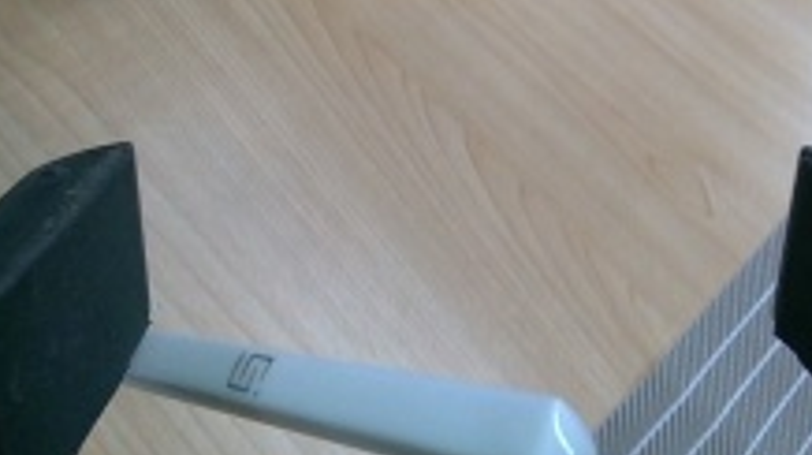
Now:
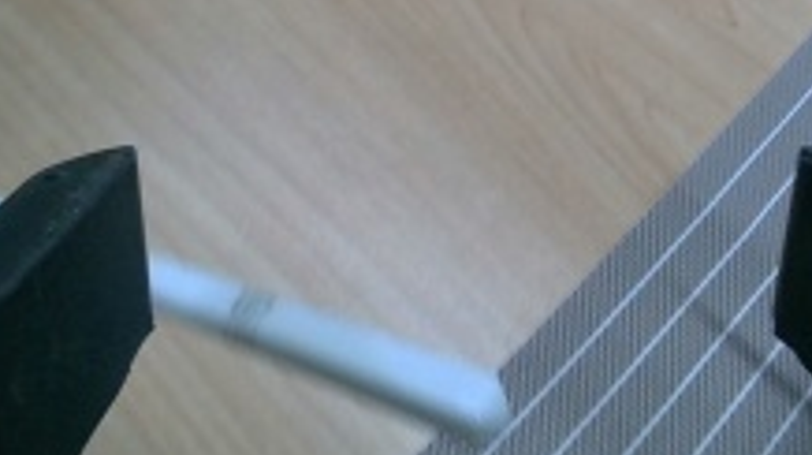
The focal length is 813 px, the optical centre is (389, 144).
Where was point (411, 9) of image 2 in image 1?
[420, 178]
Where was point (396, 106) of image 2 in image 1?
[404, 276]
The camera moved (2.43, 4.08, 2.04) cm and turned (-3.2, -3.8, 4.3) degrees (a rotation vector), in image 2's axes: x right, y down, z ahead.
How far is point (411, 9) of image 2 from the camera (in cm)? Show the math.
Match in image 1: (420, 178)
Lens distortion: small
Without the rotation = (420, 178) rotated by (3.2, 3.8, -4.3) degrees = (475, 128)
Shift in y = 128 - 9 = 119 px
Pixels from centre = 128 - 144 = -16 px
Depth = (focal length × move down - pixels from centre × move ahead) / shift = (813 × 4.08 - (-16) × 2.04) / 119 = (3317.04 - (-32.64)) / 119 = 3349.68 / 119 = 28.1 cm
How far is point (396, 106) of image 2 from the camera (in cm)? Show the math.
Match in image 1: (404, 276)
Lens distortion: small
Without the rotation = (404, 276) rotated by (3.2, 3.8, -4.3) degrees = (466, 227)
Shift in y = 227 - 106 = 121 px
Pixels from centre = 227 - 144 = 83 px
Depth = (focal length × move down - pixels from centre × move ahead) / shift = (813 × 4.08 - 83 × 2.04) / 121 = (3317.04 - 169.32) / 121 = 3147.72 / 121 = 26.0 cm
